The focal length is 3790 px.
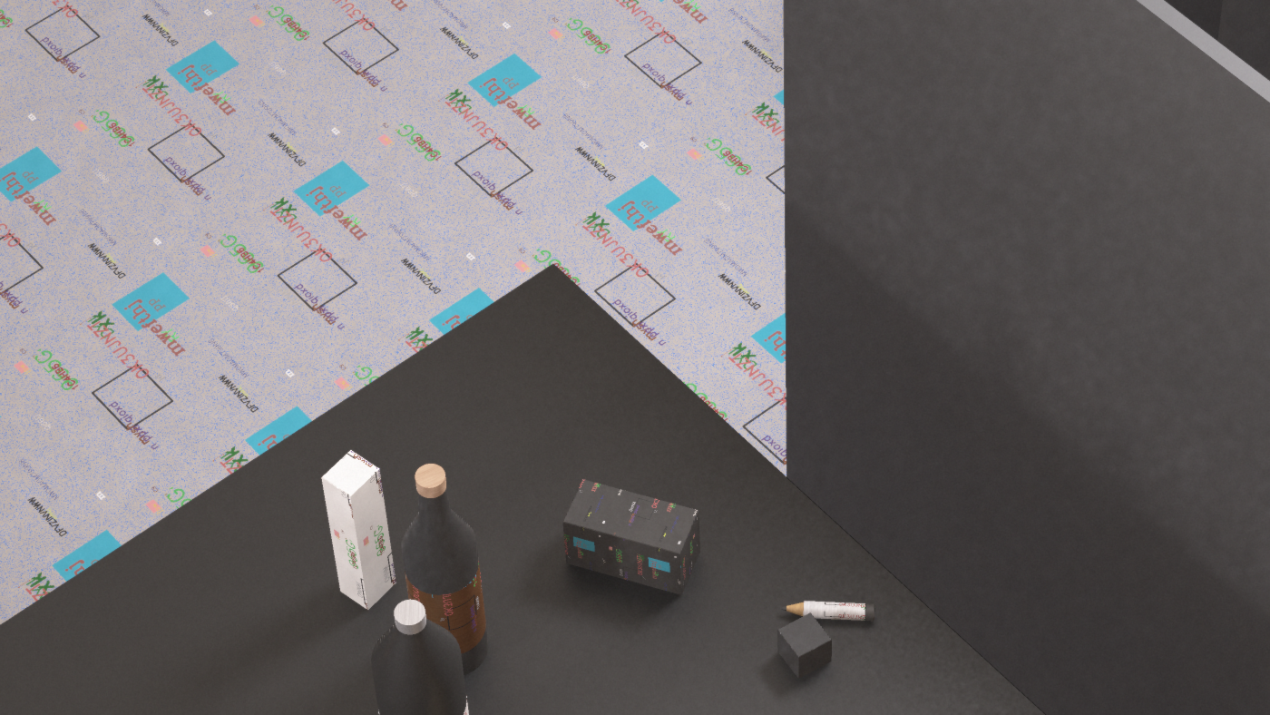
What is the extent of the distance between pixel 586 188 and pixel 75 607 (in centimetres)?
159.3

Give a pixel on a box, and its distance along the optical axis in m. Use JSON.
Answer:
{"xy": [631, 536], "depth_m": 3.972}

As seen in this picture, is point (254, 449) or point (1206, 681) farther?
point (254, 449)

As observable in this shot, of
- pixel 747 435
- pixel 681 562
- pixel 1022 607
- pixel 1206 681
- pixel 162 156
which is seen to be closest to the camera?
pixel 681 562

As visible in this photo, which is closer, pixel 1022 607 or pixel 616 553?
pixel 616 553

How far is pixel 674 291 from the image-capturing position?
5323 millimetres

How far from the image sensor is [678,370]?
523.5 centimetres

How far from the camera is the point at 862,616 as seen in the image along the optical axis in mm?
3976

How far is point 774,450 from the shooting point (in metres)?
5.143

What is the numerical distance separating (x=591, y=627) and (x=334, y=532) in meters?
0.290

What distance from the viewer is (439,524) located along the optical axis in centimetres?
378.7

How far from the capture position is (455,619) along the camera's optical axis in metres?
3.881

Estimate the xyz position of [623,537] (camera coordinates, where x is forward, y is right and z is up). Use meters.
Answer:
(3.972, -0.012, -0.188)

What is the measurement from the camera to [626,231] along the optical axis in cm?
539.5

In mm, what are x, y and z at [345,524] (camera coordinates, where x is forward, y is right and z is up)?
(3912, -299, -172)

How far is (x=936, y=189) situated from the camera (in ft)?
13.989

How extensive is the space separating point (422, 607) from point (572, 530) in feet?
1.263

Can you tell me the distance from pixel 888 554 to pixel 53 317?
1.264 meters
